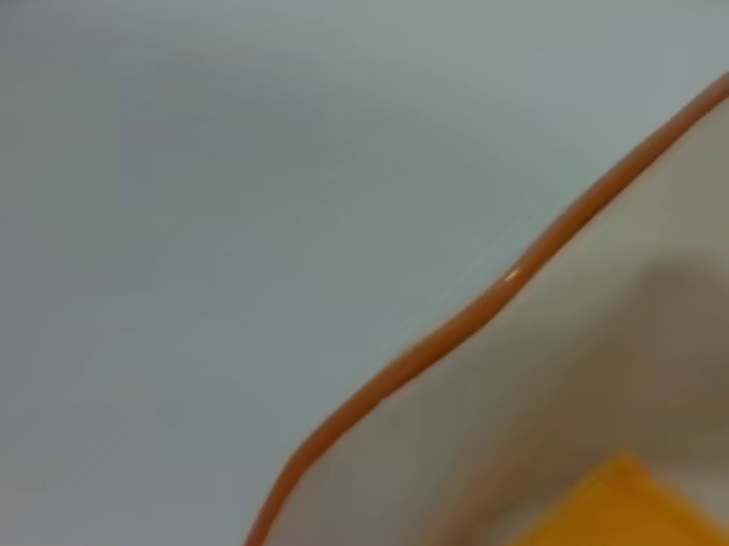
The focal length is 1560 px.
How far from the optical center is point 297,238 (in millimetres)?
517

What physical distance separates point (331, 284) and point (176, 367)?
7.5 cm

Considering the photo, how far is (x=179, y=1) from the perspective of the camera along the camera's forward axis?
717 mm

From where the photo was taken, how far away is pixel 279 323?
0.464 metres

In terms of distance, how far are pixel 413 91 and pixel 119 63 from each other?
0.125 meters

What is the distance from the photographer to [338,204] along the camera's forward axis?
545 millimetres

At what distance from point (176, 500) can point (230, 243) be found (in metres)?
0.140

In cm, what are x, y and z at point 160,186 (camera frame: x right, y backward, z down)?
(-7.0, -53.3, -2.9)

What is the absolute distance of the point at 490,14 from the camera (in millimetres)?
780

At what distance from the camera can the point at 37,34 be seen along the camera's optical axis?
2.103 feet

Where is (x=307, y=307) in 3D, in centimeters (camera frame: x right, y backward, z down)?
(-1.7, -47.5, 1.1)

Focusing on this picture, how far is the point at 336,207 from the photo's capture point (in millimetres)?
543

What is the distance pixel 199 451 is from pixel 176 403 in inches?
0.86

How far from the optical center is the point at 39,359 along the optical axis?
42.4cm

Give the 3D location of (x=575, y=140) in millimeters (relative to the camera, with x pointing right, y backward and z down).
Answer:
(87, -645, -55)

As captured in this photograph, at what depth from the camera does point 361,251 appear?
0.515 metres
